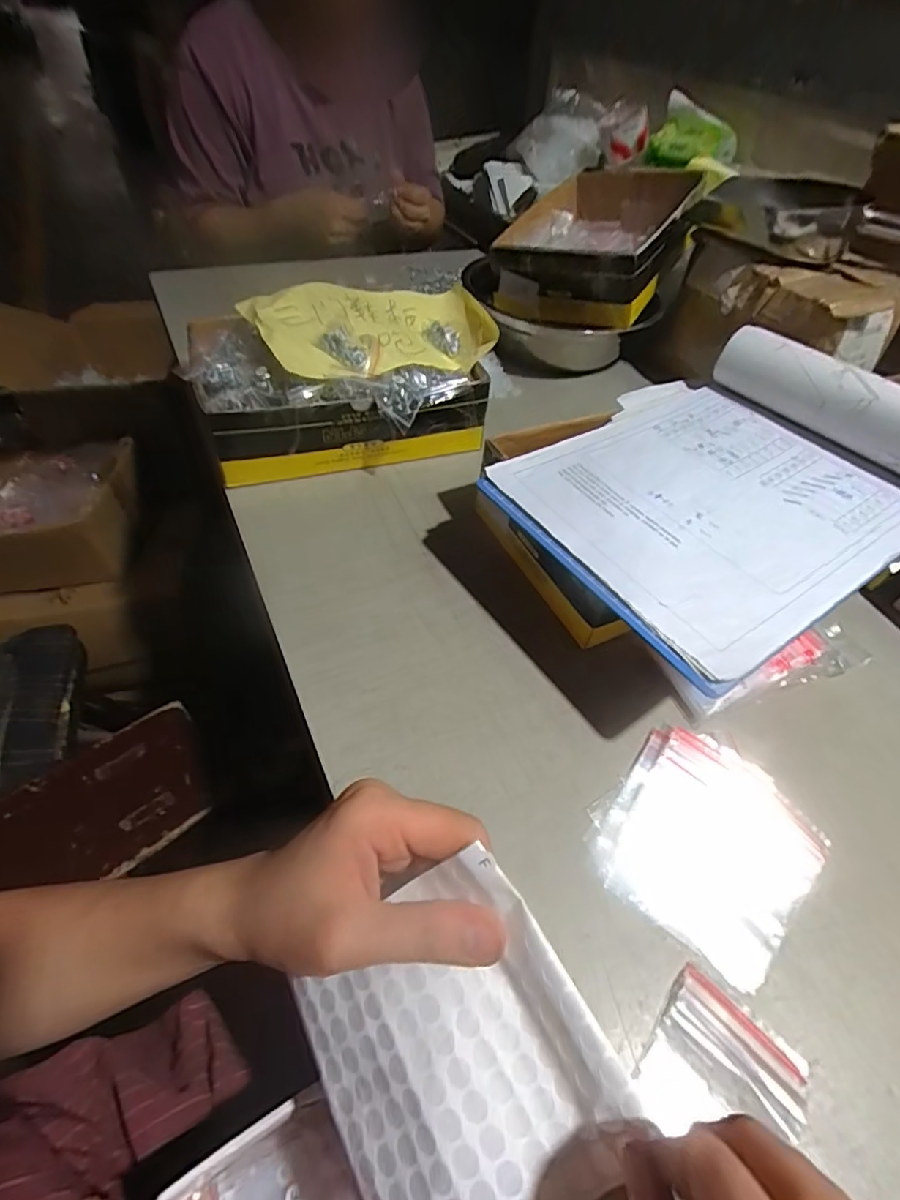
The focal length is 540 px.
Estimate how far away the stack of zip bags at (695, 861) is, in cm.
30.7
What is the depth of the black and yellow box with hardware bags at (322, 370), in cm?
52.5
